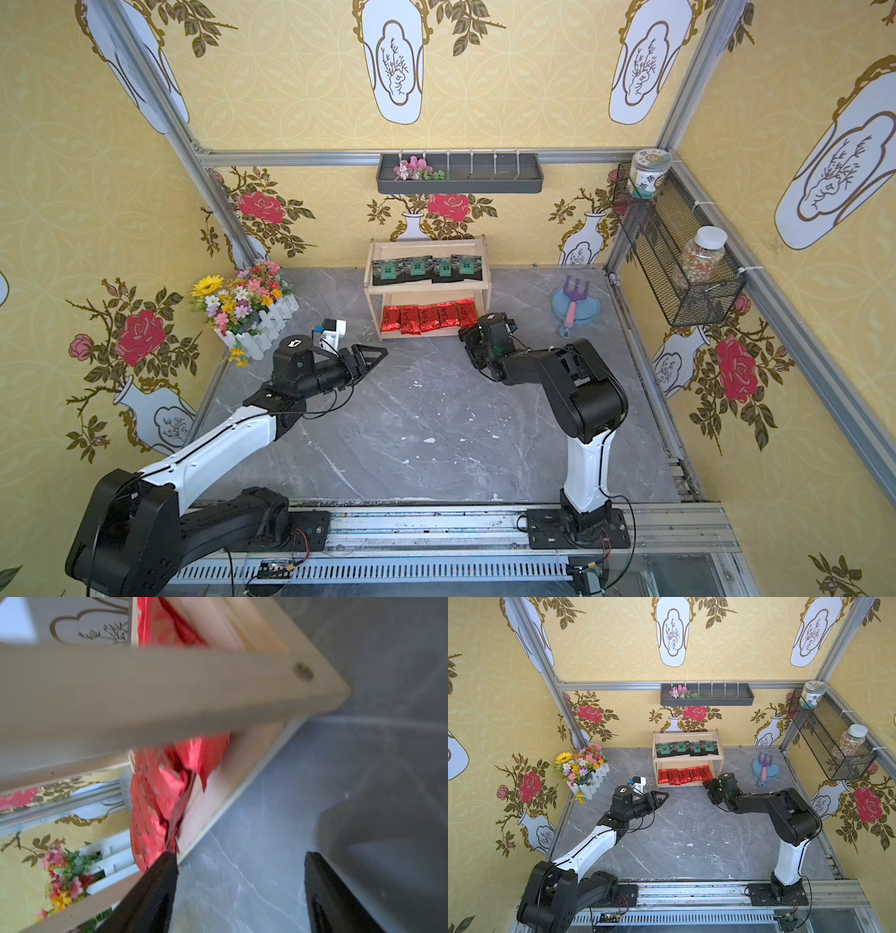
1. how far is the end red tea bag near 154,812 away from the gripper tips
~9.5 cm
